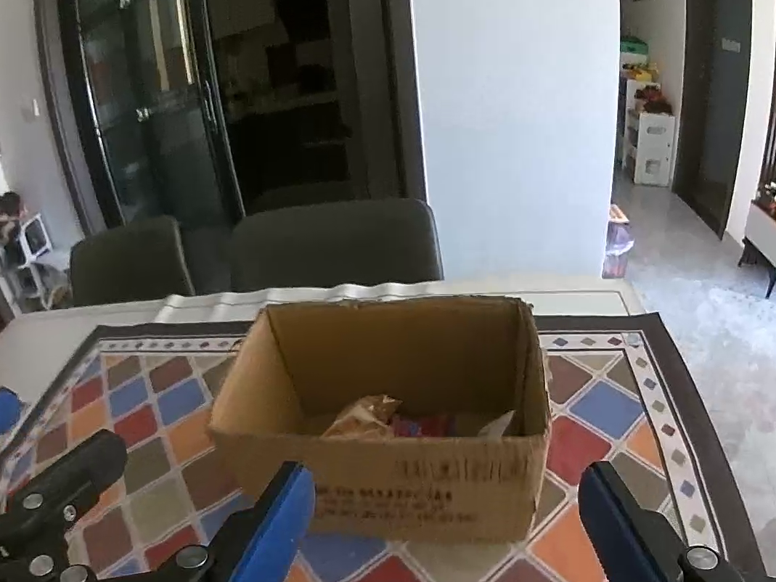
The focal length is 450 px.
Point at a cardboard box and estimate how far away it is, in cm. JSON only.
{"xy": [466, 357], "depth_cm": 40.0}
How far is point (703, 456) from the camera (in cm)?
39.2
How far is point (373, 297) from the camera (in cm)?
67.5
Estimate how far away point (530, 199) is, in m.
1.352
